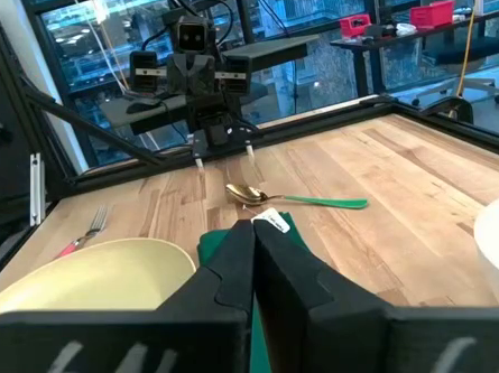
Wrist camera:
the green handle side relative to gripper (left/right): Right.
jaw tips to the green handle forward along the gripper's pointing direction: 33 cm.
